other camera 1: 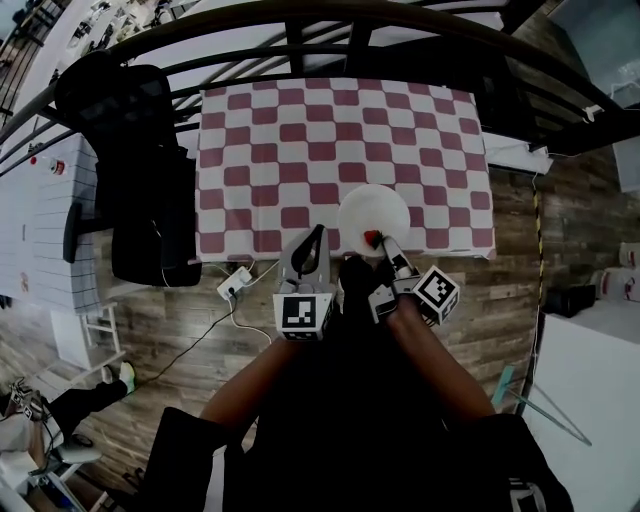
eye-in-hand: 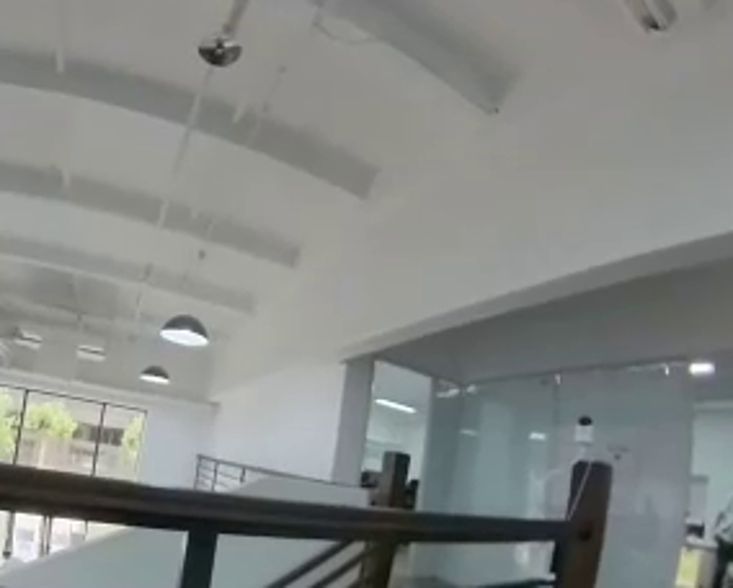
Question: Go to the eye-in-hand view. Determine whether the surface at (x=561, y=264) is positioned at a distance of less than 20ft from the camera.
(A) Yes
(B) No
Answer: (A) Yes

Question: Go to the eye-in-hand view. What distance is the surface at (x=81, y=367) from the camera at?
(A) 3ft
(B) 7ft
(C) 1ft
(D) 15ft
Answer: (D) 15ft

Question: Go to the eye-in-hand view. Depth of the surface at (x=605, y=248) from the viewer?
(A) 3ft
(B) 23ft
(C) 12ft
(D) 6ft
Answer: (D) 6ft

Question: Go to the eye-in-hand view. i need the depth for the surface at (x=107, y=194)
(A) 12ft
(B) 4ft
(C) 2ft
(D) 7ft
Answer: (A) 12ft

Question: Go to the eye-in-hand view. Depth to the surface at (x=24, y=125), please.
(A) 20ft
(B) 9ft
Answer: (B) 9ft

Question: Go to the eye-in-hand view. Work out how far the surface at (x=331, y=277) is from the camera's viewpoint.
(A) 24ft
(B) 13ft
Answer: (B) 13ft

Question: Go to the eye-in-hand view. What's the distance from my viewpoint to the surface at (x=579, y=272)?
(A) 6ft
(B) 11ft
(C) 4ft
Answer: (A) 6ft

